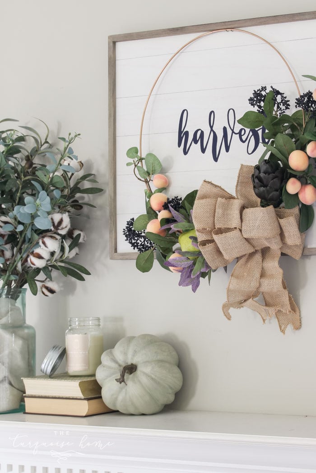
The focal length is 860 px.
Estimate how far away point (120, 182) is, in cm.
198.8
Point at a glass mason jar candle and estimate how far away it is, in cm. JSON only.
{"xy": [83, 346], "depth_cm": 188.1}
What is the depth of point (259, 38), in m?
1.906
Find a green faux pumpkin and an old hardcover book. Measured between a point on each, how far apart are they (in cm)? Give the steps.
Green faux pumpkin: pixel (139, 375), depth ≈ 178.8 cm
Old hardcover book: pixel (65, 406), depth ≈ 183.3 cm
Gap across the image ≈ 17.3 cm
Depth gap = 183.3 - 178.8 = 4.5 cm
Straight-line distance = √(gap across the image² + depth gap²) = √(17.3² + 4.5²) = 17.9 cm
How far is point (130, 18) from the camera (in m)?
2.046
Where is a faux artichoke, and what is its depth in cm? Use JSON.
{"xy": [268, 182], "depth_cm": 175.5}
